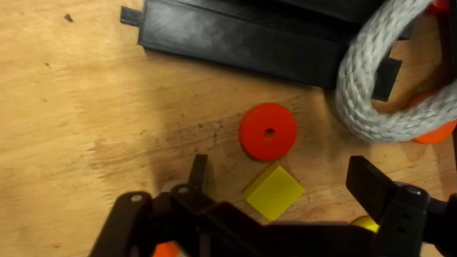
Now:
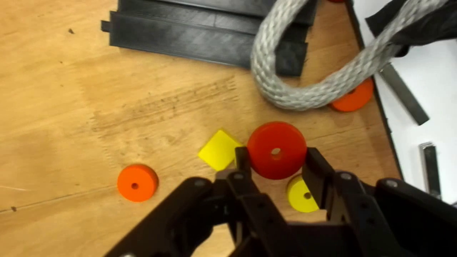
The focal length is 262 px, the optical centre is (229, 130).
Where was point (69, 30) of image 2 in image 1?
[66, 16]
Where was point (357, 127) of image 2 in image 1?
[428, 161]
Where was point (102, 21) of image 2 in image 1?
[122, 8]
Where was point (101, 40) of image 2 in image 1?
[117, 35]
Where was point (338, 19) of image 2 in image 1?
[427, 34]
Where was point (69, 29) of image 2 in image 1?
[66, 15]
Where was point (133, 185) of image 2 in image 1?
hidden
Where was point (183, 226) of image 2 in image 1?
on the gripper
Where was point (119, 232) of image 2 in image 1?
out of view
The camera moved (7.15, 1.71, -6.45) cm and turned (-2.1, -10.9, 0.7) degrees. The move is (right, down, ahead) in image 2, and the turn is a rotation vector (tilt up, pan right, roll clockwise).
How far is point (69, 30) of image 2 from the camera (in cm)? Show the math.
Same point in image 1: (66, 16)
Lens distortion: small
Without the rotation = (66, 16) rotated by (2.1, 10.9, -0.7) degrees = (125, 17)
Parallax in x = 125 - 69 = 56 px
Pixels from centre = 125 - 229 = -104 px
Depth = (focal length * move right - pixels from centre * move ahead) / parallax = (262 * 7.15 - (-104) * (-6.45)) / 56 = (1873.3 - 670.8) / 56 = 1202.5 / 56 = 21.5 cm
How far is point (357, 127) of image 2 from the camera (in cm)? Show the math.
Same point in image 1: (428, 161)
Lens distortion: small
Without the rotation = (428, 161) rotated by (2.1, 10.9, -0.7) degrees = (520, 153)
Parallax in x = 520 - 357 = 163 px
Pixels from centre = 520 - 229 = 291 px
Depth = (focal length * move right - pixels from centre * move ahead) / parallax = (262 * 7.15 - 291 * (-6.45)) / 163 = (1873.3 - (-1876.95)) / 163 = 3750.25 / 163 = 23.0 cm
